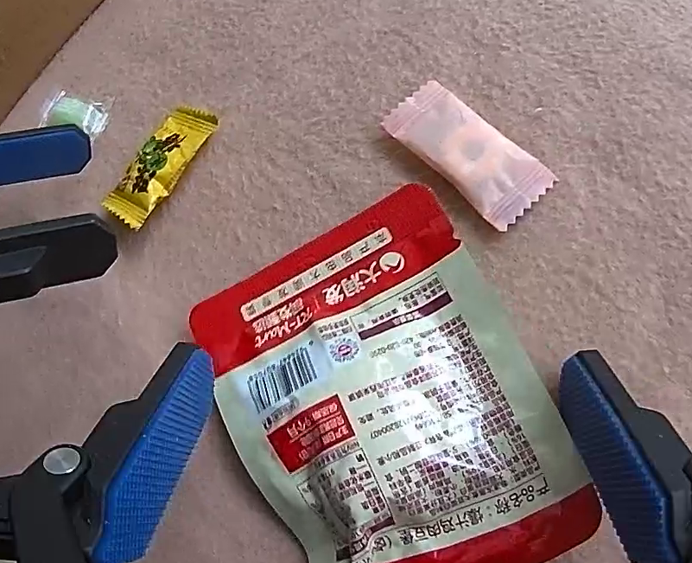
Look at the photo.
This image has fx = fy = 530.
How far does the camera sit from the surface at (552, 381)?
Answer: Approximately 12 cm.
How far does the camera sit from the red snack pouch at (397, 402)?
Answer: Approximately 12 cm.
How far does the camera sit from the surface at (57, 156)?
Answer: Approximately 17 cm.
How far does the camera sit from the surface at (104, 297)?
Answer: Approximately 17 cm.
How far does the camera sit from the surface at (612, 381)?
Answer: Approximately 10 cm.
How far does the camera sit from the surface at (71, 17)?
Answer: Approximately 22 cm.
